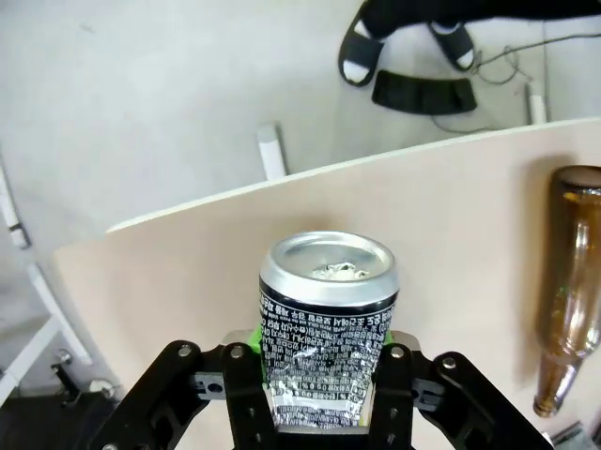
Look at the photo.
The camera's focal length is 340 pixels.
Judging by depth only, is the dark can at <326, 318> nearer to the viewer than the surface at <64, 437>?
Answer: yep
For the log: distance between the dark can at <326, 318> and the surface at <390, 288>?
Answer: 2.2 cm
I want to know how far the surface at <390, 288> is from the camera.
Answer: 10.3 cm
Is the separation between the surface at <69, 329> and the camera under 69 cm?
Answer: nope
